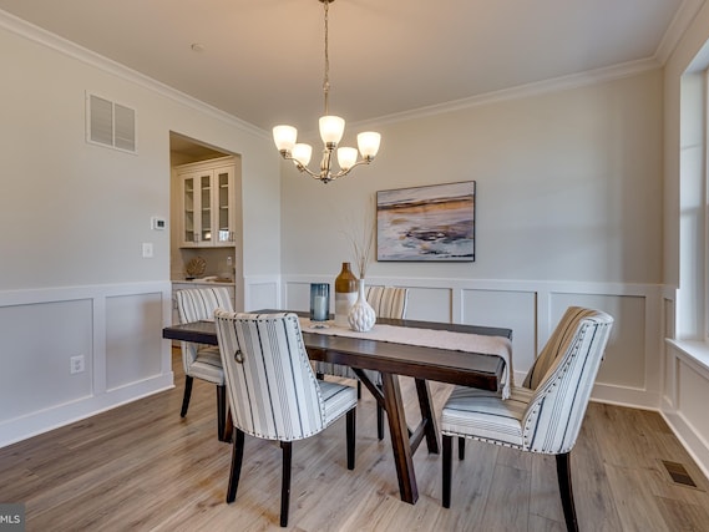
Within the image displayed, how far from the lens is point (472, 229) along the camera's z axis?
3.45 m

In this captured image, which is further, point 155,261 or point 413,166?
point 413,166

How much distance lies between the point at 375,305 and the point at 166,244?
1.85m

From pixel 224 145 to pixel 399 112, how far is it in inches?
68.0

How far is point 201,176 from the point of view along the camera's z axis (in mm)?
4741

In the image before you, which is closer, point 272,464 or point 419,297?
point 272,464

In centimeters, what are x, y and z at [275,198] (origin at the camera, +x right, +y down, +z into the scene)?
(-91, -78, 437)

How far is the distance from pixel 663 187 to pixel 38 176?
4239mm

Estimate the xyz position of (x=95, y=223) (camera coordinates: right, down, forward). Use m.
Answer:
(-1.86, -0.30, 2.65)

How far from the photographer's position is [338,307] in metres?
2.32

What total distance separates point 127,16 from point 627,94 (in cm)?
343

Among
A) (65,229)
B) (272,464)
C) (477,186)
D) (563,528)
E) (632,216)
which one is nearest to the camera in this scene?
(563,528)

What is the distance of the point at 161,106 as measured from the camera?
309 cm

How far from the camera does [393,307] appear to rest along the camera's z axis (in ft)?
9.26

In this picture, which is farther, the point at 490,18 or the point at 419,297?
the point at 419,297

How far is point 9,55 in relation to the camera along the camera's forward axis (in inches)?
86.6

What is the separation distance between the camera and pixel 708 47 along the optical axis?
7.04 ft

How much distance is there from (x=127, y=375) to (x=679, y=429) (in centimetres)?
382

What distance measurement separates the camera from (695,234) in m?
2.45

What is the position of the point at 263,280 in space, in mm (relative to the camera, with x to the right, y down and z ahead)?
(-1014, 166, 4193)

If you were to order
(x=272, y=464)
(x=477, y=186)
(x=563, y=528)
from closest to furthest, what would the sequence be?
(x=563, y=528), (x=272, y=464), (x=477, y=186)

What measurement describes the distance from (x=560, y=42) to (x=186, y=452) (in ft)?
11.3

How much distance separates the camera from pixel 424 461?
216cm
